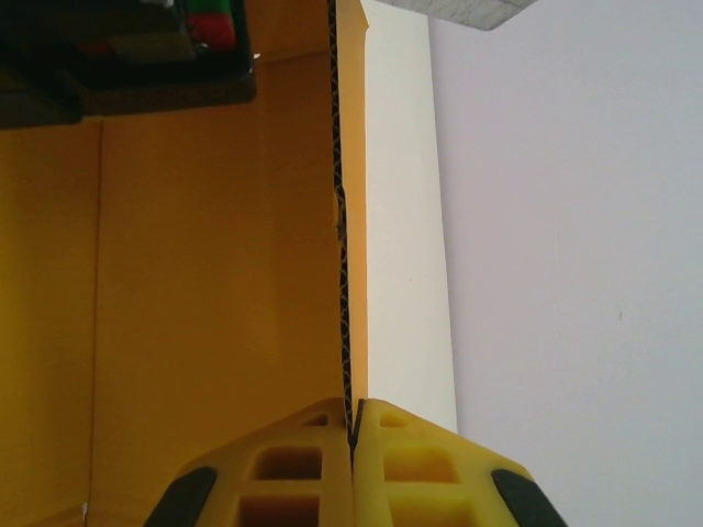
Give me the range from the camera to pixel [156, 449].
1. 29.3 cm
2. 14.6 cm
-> 2
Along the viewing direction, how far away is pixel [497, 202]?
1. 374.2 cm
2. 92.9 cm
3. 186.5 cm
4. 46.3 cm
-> 4
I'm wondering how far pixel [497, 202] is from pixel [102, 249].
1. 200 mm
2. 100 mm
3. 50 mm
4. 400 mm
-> 4
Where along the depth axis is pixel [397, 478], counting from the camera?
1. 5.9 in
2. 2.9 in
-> 2
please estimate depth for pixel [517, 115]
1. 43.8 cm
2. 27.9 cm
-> 1
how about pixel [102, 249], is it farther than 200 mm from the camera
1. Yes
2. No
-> 2
